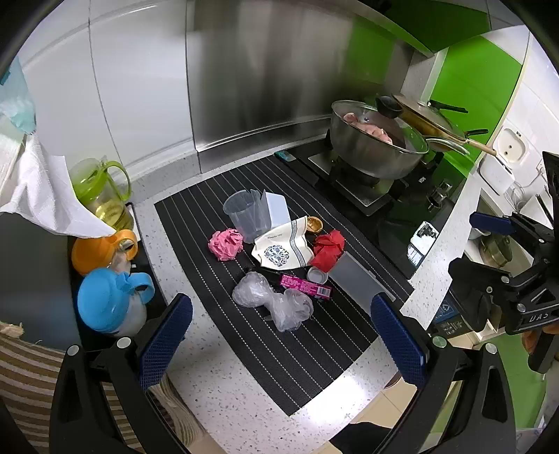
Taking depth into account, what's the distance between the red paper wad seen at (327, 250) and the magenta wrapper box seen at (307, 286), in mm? 64mm
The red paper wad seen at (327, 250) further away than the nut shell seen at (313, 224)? No
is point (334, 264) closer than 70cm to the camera Yes
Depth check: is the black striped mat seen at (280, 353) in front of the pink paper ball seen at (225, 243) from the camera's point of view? Yes
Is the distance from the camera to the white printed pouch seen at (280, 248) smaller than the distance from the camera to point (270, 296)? No
